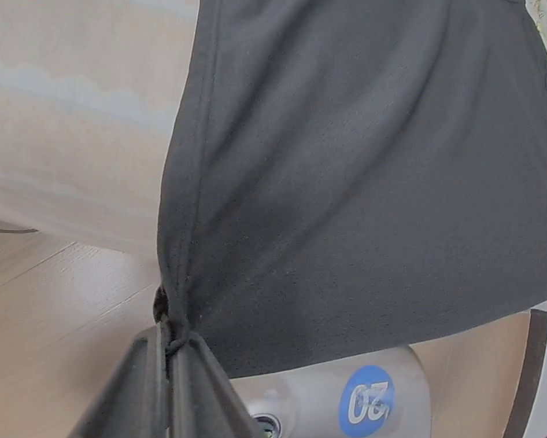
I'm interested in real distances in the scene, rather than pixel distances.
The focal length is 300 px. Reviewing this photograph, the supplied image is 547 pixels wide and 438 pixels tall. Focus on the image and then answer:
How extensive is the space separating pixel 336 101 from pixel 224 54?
0.078 m

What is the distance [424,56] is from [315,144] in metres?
0.139

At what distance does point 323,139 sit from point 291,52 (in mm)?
58

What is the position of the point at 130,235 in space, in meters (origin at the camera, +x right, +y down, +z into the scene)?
(-0.114, 0.016, 0.226)

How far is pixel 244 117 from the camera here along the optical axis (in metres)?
0.156

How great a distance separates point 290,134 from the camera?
0.171 metres

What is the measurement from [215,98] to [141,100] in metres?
0.039

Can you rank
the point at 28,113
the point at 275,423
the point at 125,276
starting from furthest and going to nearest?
the point at 125,276, the point at 275,423, the point at 28,113

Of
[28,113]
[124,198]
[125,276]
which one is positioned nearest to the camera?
[28,113]

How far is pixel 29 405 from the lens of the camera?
1.302 feet

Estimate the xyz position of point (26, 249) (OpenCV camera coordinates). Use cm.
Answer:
(-44.6, 7.3, 43.3)

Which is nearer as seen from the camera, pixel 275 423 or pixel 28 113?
pixel 28 113

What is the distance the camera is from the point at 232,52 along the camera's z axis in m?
0.153

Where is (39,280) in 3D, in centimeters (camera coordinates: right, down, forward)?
(-41.5, 13.0, 43.8)

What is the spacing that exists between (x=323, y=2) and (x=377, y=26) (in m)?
0.051

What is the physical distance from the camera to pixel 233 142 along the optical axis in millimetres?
152

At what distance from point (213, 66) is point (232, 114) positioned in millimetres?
29

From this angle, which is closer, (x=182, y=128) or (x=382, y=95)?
(x=182, y=128)

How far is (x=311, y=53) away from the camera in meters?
0.182

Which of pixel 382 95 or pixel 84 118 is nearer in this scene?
pixel 84 118

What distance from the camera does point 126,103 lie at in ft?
0.438

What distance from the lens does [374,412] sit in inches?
15.10

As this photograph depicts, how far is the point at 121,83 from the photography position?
132 mm
